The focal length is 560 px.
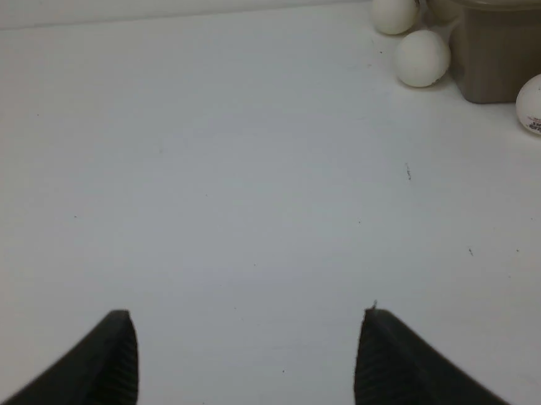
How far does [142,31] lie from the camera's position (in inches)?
21.40

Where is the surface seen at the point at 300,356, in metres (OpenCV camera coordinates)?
(0.014, 0.073, 0.266)

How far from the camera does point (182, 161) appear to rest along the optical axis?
1.260ft

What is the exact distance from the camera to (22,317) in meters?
0.286

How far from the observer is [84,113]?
43.6cm

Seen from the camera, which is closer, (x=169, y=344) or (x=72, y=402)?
(x=72, y=402)

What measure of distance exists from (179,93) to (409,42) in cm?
18.0

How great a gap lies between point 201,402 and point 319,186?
160 mm

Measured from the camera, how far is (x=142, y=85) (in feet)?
1.525

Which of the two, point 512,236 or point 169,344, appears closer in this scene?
point 169,344

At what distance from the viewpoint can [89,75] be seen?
0.483 meters

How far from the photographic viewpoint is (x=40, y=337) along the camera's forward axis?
27.7cm

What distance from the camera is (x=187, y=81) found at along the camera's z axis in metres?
0.466

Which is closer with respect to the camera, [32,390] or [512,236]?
[32,390]

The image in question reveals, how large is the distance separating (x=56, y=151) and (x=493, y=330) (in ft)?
1.000

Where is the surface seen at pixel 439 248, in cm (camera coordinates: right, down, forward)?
(9.2, 2.5, 31.4)

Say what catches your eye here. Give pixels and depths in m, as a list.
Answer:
- bin [536,48]: 0.370 m

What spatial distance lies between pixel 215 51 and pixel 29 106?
16.7 centimetres
